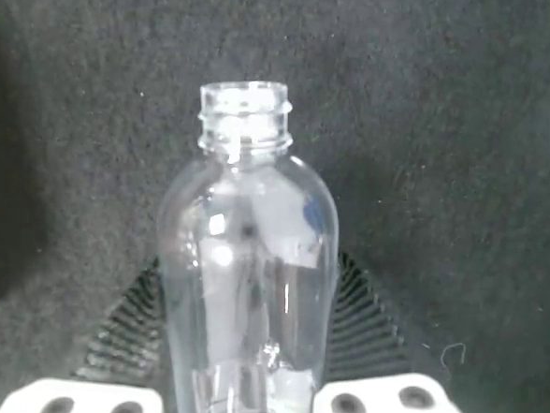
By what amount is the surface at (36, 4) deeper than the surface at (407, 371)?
2.0 in.
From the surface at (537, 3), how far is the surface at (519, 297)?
3.8 in.
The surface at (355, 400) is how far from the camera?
3.1 in.
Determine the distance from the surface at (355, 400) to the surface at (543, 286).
3.9 in.
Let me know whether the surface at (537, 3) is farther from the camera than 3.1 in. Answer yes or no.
Yes.
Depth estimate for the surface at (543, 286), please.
5.6 in.
